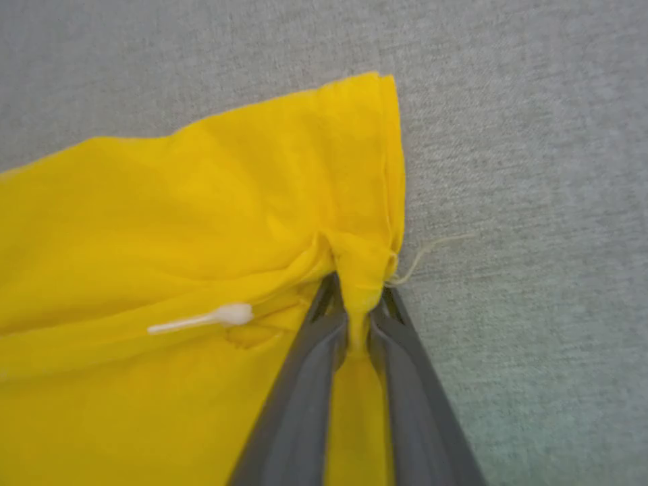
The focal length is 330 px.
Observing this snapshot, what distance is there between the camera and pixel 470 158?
0.300 feet

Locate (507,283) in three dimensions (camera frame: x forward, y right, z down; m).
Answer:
(0.087, 0.050, 0.011)

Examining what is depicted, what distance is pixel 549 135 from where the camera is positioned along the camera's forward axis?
0.09m

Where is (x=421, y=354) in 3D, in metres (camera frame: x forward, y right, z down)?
(0.069, 0.021, 0.023)

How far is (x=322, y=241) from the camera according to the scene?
3.82 inches

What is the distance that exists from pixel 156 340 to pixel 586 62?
150mm

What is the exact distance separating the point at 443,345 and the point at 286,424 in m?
0.05

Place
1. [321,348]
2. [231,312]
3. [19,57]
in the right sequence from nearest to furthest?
[321,348] < [231,312] < [19,57]

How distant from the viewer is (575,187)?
0.278ft

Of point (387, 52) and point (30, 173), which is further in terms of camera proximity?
point (30, 173)

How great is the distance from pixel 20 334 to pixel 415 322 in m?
0.13

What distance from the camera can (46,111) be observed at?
13.5 cm

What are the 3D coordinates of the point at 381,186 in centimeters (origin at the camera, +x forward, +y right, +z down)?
(9.2, 1.6, -1.6)

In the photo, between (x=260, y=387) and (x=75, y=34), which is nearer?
(x=260, y=387)

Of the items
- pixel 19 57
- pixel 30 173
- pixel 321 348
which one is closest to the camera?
pixel 321 348

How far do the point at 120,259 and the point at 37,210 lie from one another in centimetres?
4.0

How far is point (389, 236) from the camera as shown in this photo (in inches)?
3.62

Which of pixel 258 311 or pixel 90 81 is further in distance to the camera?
pixel 90 81

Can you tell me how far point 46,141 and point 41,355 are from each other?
80mm

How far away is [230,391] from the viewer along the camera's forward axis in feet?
0.34

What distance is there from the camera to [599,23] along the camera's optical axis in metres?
0.09

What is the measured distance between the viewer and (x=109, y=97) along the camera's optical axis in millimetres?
127

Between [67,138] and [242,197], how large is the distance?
81mm
